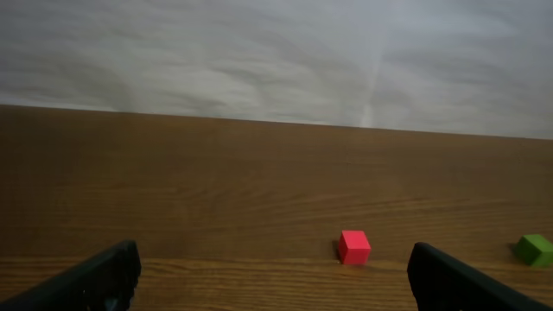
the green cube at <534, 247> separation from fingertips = 40.0 centimetres
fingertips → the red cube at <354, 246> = 23.6 centimetres
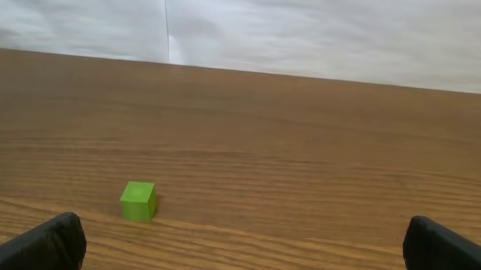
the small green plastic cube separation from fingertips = 23.4 centimetres
